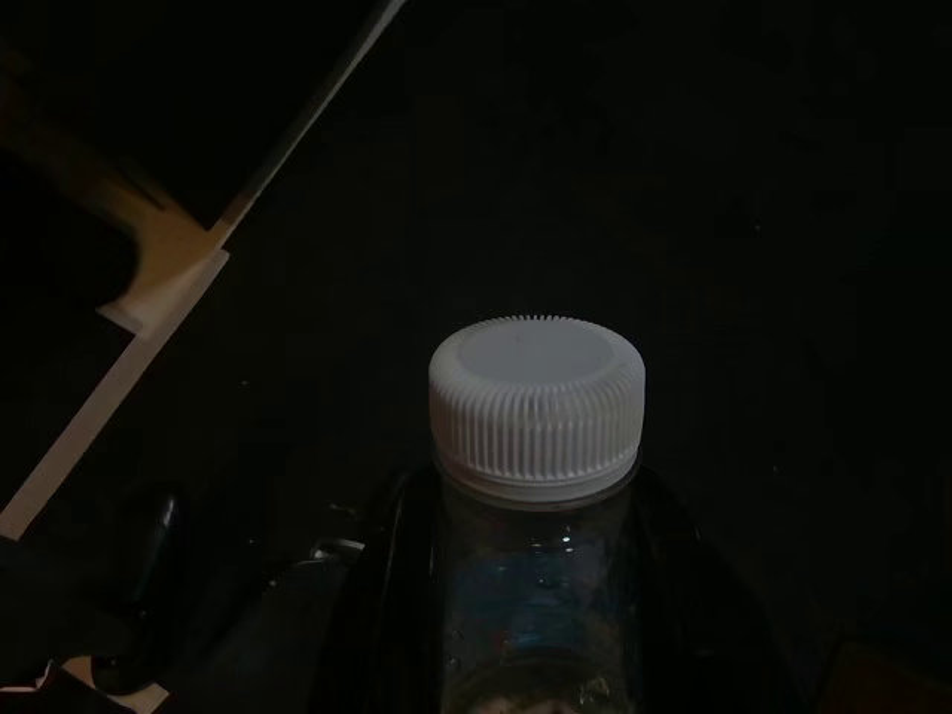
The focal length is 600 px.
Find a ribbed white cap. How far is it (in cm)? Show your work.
Position in the image: (536, 403)
Opposite edges: (430, 410), (643, 410)
Span in pixels = 643 - 430 = 213 px
Physical span ~ 2.6 cm
Distance = focal length * physical span / span in pixels = 600 * 2.6 / 213 = 7.3 cm
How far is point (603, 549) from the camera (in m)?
0.075
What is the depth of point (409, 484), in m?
0.081
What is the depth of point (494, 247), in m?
0.572
